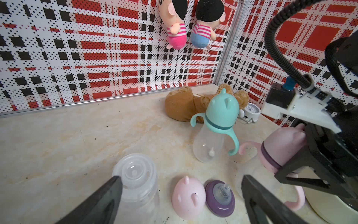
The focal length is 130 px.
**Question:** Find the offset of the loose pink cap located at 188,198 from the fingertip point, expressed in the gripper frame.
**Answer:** 0.014m to the right, then 0.146m down, then 0.073m forward

